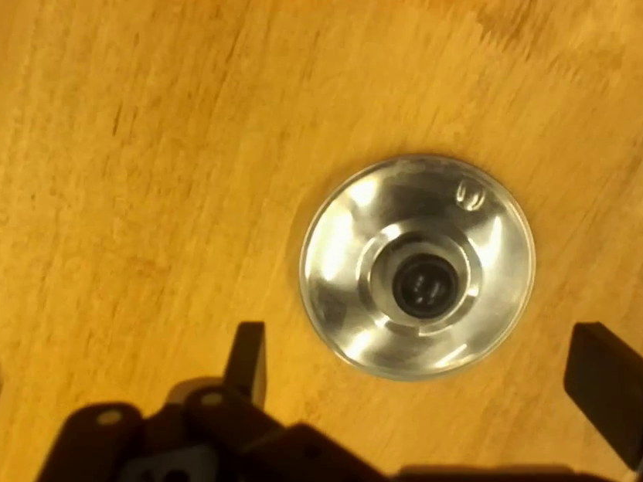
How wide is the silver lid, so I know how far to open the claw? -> Something like 9.4 centimetres.
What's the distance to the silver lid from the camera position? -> 20.9 centimetres from the camera.
